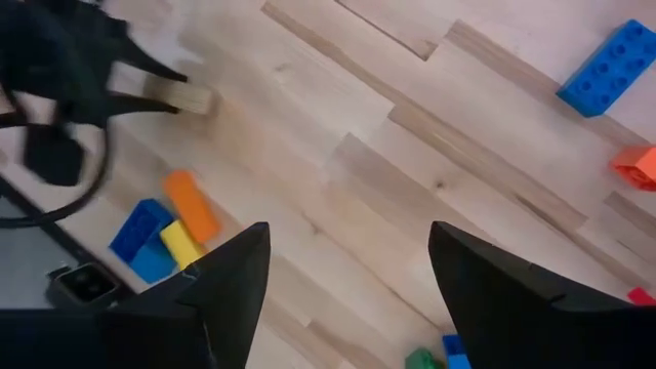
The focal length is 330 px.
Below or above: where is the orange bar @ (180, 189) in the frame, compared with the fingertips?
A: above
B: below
A: above
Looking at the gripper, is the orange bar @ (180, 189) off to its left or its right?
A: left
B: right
A: left
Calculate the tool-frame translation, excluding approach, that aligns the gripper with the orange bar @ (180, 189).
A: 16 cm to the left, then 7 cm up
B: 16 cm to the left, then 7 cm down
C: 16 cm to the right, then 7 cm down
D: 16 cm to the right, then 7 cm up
B: 16 cm to the left, then 7 cm down
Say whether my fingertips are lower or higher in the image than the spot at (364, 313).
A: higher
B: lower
A: higher
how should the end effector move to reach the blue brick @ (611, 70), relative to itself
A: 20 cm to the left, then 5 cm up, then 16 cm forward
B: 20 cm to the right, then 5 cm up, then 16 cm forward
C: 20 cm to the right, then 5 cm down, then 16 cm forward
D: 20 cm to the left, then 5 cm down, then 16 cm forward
B: 20 cm to the right, then 5 cm up, then 16 cm forward
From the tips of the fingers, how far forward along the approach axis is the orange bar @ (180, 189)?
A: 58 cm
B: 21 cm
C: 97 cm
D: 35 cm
B: 21 cm
